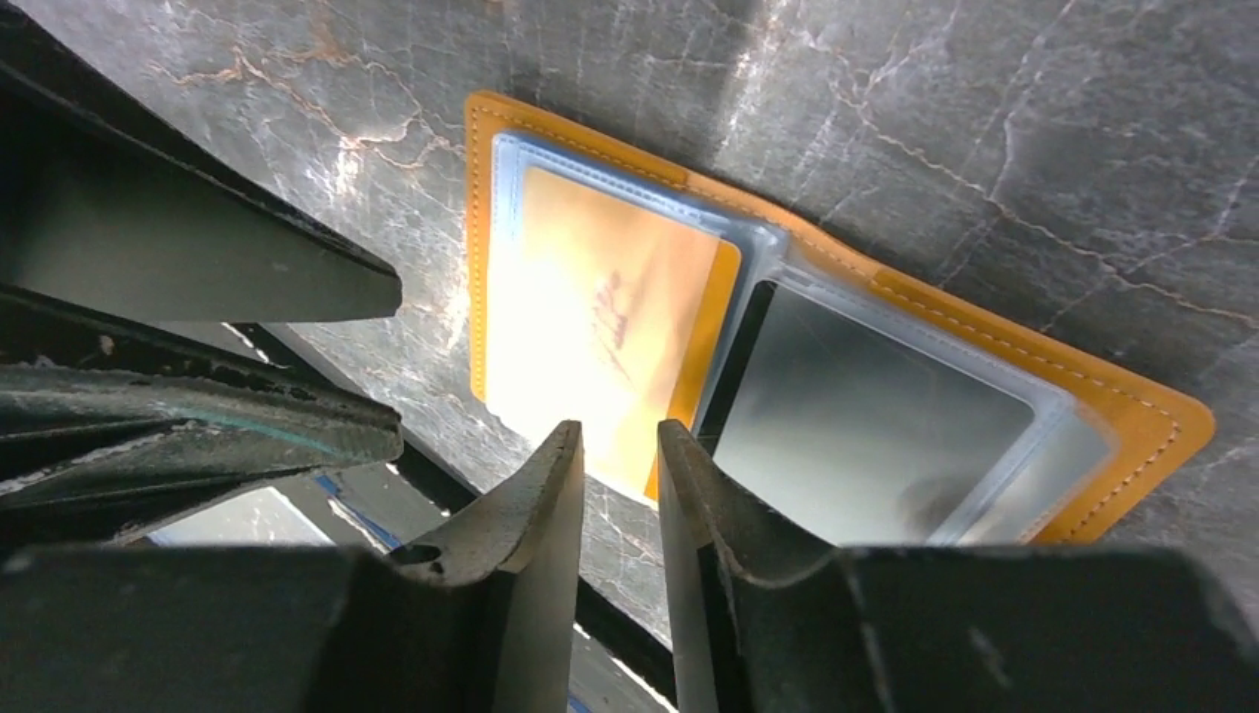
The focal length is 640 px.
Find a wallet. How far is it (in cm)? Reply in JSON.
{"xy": [915, 424], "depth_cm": 12.2}
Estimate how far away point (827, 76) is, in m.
0.114
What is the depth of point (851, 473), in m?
0.136
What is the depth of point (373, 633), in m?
0.034
